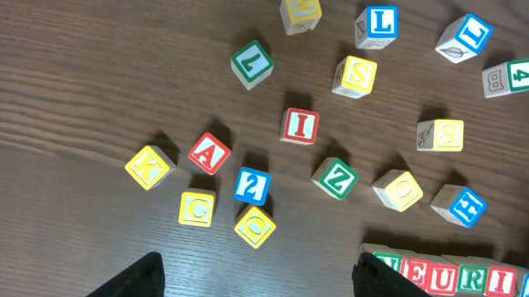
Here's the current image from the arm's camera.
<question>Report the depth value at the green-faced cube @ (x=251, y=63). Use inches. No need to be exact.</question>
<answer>about 11 in</answer>
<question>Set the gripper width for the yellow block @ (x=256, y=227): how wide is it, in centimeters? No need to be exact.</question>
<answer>about 3 cm</answer>
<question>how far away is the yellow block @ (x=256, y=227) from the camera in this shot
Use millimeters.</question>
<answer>about 278 mm</answer>
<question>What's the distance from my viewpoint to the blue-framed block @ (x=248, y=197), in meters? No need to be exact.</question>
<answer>about 0.28 m</answer>
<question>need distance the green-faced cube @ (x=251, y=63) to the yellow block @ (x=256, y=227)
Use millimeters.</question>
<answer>about 151 mm</answer>
